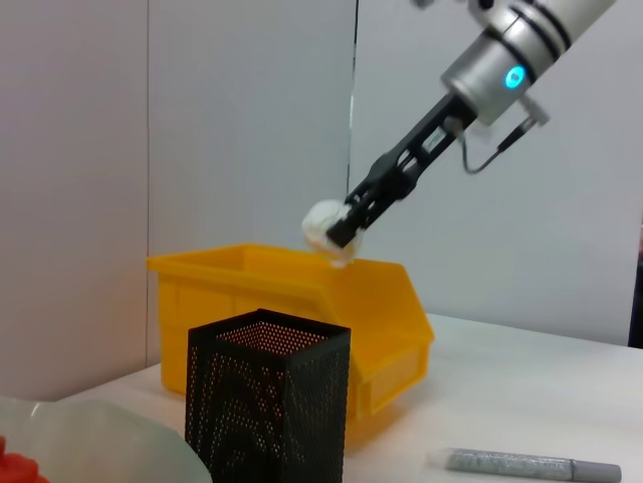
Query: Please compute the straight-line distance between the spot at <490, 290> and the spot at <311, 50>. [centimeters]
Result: 41.5 cm or so.
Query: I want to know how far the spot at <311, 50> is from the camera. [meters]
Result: Its depth is about 0.835 m.
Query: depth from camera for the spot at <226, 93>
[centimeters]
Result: About 69.3 cm.
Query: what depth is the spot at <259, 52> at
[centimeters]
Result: It's roughly 73.8 cm from the lens.
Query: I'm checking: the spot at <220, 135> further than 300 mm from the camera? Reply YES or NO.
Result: YES.
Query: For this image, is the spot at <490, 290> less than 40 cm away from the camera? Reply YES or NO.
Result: NO.
